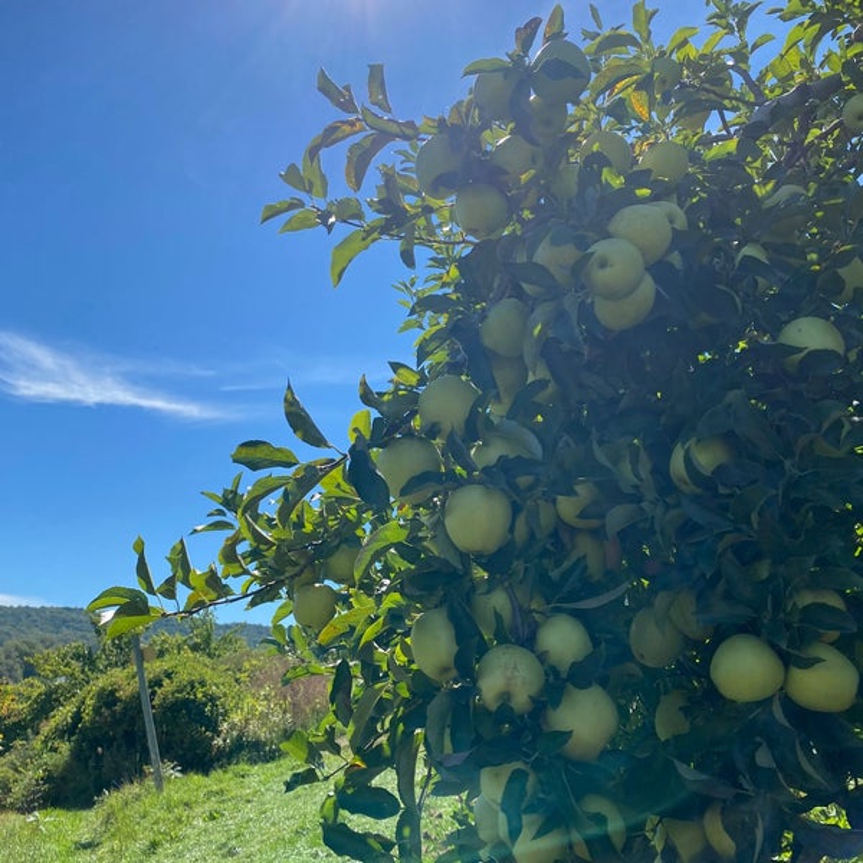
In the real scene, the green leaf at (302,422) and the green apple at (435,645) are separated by 30 cm, point to point.
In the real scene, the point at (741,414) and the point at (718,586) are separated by 16 cm, point to point.
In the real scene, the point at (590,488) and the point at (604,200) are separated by 29 cm, point to point.
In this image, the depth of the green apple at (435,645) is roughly 111 cm.
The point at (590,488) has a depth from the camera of 115 cm.
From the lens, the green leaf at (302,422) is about 126 cm away.
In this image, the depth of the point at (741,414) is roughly 105 cm.
